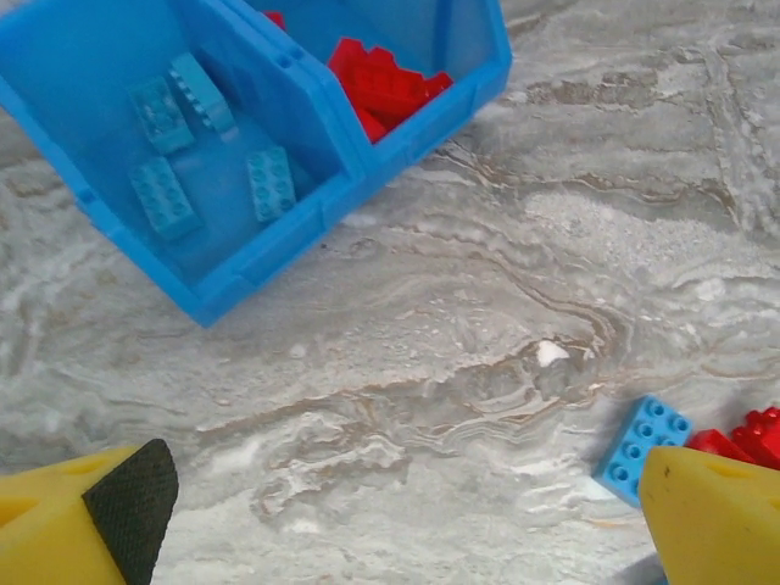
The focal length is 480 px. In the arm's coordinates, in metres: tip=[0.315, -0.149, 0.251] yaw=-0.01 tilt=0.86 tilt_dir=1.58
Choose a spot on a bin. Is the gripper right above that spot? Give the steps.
Bin: at (428, 131)
Going straight down, the gripper lands at: (412, 494)
Offset right in the image ≈ 0.016 m
Offset up in the image ≈ 0.248 m
Image right, in the arm's axes = (cos(yaw), sin(yaw)) = (cos(-0.01), sin(-0.01)) = (1.000, -0.010)
Image up, in the arm's axes = (-sin(yaw), cos(yaw)) = (0.010, 1.000)
Move = offset right * image right + offset up * image up = 0.016 * (1.000, -0.010) + 0.248 * (0.010, 1.000) = (0.018, 0.248) m
Target = tip + move = (0.315, -0.149) + (0.018, 0.248) = (0.333, 0.099) m
Distance to move = sqrt(0.018^2 + 0.248^2) = 0.249 m
Lined up (within 0.02 m)? 0.249 >= 0.02, so no
